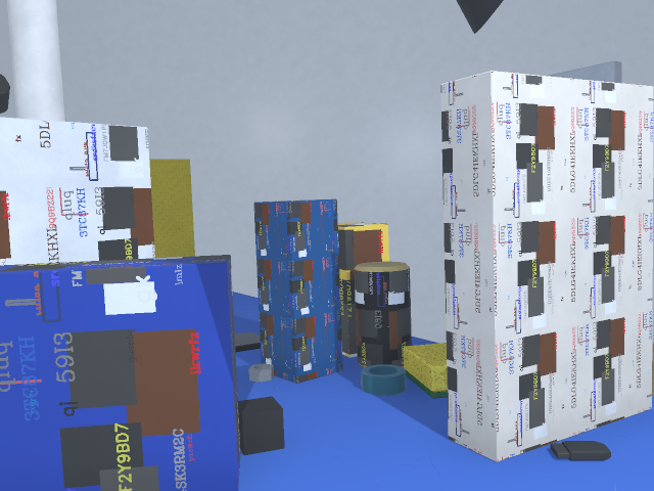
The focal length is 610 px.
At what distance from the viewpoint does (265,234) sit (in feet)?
2.29

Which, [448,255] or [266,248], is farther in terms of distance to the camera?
[266,248]

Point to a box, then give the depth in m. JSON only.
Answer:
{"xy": [298, 287], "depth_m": 0.671}

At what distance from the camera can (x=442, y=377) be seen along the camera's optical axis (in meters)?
0.61

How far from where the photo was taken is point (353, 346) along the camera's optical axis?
0.78m

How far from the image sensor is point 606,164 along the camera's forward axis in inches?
20.06

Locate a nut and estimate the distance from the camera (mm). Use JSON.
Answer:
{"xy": [261, 372], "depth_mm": 685}

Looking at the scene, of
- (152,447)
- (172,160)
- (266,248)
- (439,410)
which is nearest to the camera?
(152,447)

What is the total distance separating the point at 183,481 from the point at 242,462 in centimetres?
6.3

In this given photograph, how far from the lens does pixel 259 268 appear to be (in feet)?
2.34

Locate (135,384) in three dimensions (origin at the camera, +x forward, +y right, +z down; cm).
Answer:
(41.6, -13.1, 9.5)

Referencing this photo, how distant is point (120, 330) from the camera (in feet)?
1.35

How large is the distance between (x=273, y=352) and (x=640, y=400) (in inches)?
14.83

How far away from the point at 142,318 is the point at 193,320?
0.03 meters

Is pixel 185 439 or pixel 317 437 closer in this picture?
pixel 185 439

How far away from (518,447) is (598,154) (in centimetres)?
24.4

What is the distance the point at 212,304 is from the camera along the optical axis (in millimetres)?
418

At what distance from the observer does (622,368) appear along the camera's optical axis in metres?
0.54

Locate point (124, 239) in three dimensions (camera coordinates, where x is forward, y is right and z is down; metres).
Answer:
(0.637, -0.213, -0.006)
